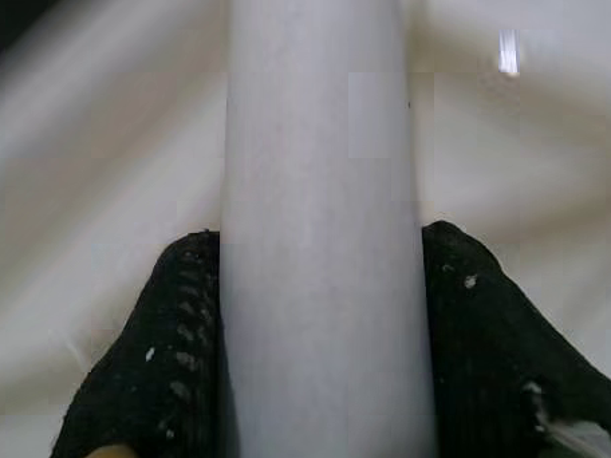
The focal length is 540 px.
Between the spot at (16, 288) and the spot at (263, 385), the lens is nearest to the spot at (263, 385).
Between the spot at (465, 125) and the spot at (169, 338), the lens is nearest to the spot at (169, 338).
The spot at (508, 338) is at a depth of 6.4 cm.
